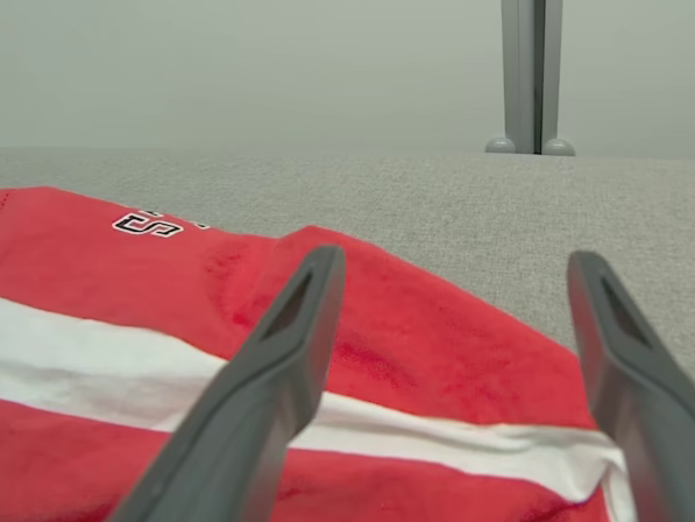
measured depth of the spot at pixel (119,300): 21.2 cm
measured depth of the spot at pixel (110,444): 18.2 cm
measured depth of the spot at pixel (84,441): 18.3 cm
